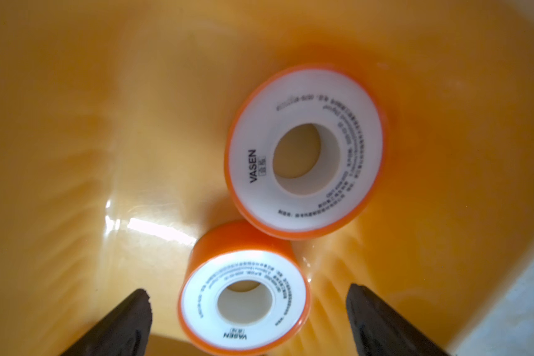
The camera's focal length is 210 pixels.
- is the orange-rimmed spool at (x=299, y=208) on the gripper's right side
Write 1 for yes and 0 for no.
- 1
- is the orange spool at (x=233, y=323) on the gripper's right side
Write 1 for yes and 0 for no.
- 0
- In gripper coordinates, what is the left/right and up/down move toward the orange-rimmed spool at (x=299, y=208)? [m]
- 0.024m to the right, 0.029m up
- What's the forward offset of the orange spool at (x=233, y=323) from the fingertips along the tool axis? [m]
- 0.012m
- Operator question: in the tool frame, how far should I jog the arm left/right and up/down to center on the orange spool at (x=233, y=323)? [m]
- 0.011m to the left, 0.036m down
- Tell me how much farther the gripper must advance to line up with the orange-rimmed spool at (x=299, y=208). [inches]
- 1.1in
